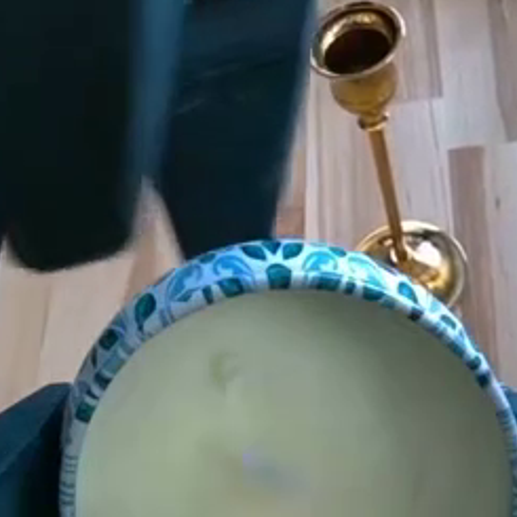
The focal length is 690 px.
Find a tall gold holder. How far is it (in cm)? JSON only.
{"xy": [357, 41], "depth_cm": 23.7}
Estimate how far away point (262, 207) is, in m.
0.136
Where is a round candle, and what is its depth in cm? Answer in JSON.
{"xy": [296, 463], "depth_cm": 9.5}
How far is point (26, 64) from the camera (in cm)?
6.3
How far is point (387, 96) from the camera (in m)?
0.240
